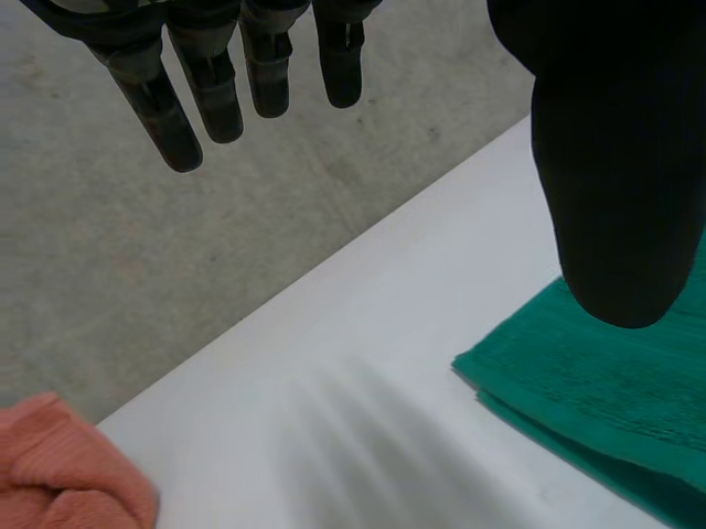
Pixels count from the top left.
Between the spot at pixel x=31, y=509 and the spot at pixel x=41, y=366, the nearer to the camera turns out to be the spot at pixel x=31, y=509.
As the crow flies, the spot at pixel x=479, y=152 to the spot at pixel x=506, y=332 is 20.8 in.
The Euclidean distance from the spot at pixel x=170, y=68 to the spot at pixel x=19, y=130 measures 7.7 in.
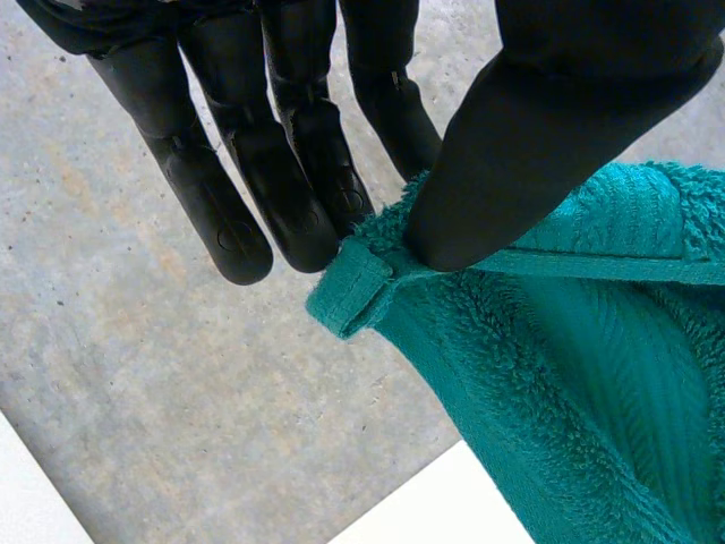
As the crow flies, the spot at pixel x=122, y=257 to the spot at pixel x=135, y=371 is 5.9 in.
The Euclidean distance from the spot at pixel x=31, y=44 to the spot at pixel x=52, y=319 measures 14.3 in.
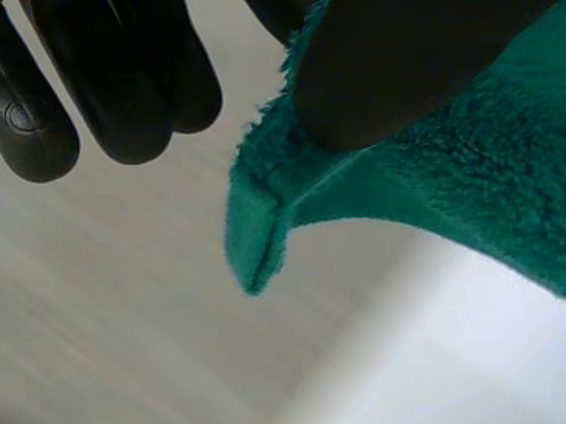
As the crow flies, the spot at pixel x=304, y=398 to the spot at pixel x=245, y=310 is 4.2 in.
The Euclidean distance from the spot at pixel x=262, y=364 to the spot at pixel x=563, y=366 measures 10.6 in.
